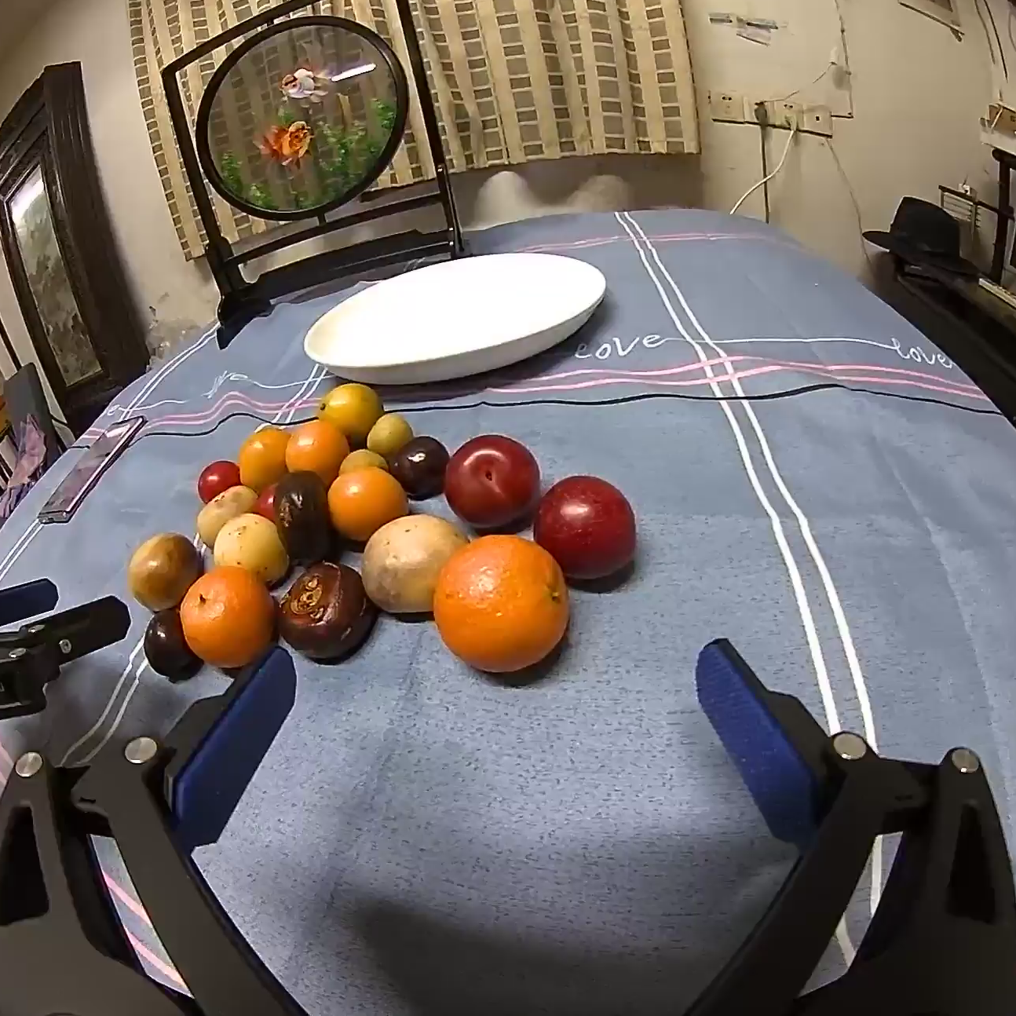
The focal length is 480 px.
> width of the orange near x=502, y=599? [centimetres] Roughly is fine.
4 centimeters
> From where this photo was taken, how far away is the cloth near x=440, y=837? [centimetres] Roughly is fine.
12 centimeters
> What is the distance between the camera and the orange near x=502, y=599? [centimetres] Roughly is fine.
14 centimeters
